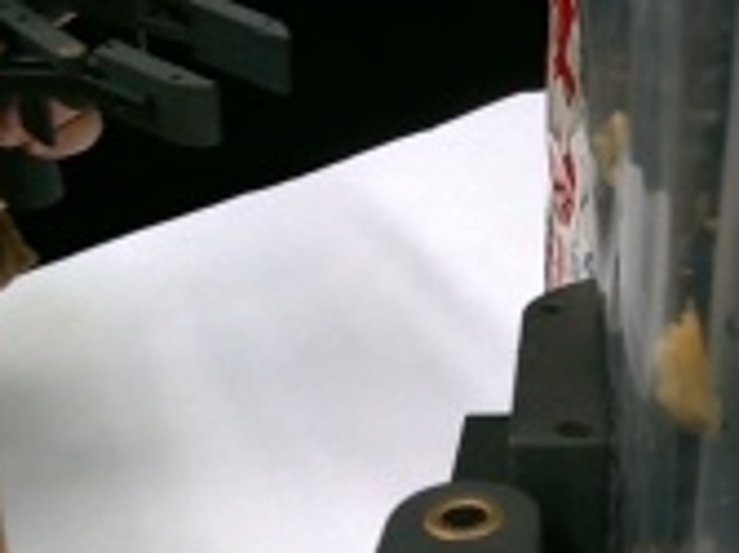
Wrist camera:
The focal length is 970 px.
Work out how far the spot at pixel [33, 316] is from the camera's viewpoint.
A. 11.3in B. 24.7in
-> B. 24.7in
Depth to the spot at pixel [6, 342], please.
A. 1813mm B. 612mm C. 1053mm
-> B. 612mm
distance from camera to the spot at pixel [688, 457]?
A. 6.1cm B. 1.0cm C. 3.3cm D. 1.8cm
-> A. 6.1cm
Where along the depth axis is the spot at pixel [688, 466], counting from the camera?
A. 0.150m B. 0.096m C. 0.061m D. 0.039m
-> C. 0.061m
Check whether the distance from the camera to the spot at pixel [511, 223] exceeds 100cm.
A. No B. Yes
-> A. No
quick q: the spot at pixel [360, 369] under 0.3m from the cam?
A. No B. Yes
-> A. No
